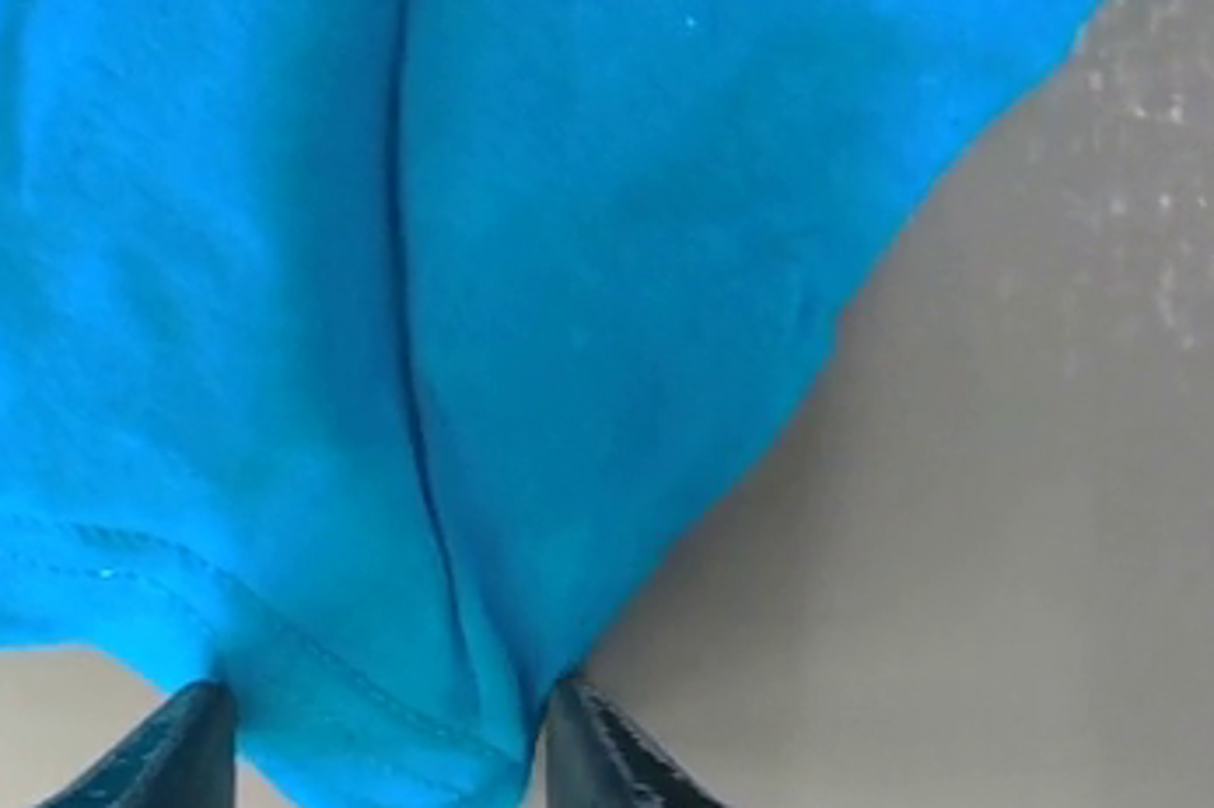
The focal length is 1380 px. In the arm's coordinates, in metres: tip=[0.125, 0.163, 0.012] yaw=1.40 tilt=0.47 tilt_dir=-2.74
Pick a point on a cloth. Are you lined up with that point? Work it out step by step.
Cloth: pixel (225, 176)
Going straight down, the gripper lands at: (389, 708)
Gap right in the image: about -0.011 m
Gap up in the image: about 0.060 m
Image right, in the arm's axes = (cos(yaw), sin(yaw)) = (cos(1.40), sin(1.40)) = (0.170, 0.985)
Image up, in the arm's axes = (-sin(yaw), cos(yaw)) = (-0.985, 0.170)
Move = gap right * image right + gap up * image up = -0.011 * (0.170, 0.985) + 0.060 * (-0.985, 0.170) = (-0.061, -0.001) m
New position = tip + move = (0.125, 0.163) + (-0.061, -0.001) = (0.064, 0.162) m
Distance to move = sqrt((-0.061)^2 + (-0.001)^2) = 0.061 m
Lined up (within 0.02 m)? 0.061 >= 0.02, so no
